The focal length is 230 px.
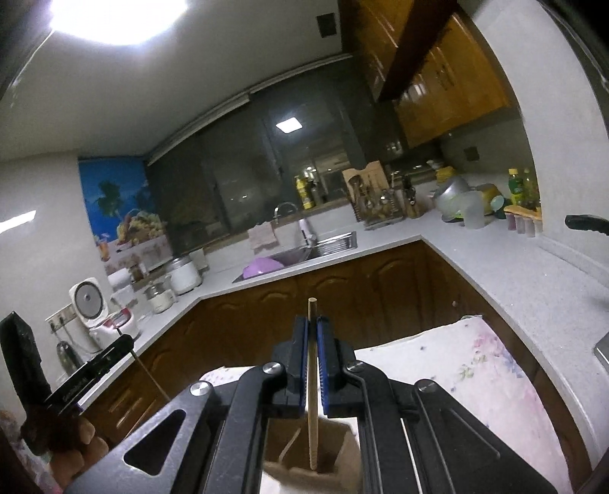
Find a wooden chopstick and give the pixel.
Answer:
(312,399)

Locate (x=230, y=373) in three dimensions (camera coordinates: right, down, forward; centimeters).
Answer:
(-23.3, 33.3, 61.0)

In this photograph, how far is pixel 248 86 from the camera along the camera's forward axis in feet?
5.109

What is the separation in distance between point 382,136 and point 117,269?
2.372 m

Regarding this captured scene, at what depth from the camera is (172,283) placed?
1.588 meters

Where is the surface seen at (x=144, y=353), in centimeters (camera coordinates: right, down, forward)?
(-84.7, 47.8, 91.9)

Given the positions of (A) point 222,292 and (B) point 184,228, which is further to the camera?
(B) point 184,228

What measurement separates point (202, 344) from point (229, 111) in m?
1.891

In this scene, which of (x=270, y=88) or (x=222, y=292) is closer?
(x=222, y=292)

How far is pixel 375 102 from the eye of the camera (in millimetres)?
1508

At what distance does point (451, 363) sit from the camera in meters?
0.382

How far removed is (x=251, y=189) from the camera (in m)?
1.908

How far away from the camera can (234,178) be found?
190.9 cm

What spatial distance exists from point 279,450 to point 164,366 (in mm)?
1090

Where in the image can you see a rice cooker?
(95, 312)

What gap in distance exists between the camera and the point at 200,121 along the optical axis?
1.726 meters

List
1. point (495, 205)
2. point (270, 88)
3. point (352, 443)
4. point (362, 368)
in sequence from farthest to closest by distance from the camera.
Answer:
point (270, 88) > point (495, 205) > point (352, 443) > point (362, 368)

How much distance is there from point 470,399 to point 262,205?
6.269 ft

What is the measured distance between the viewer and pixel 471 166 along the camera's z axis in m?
1.150
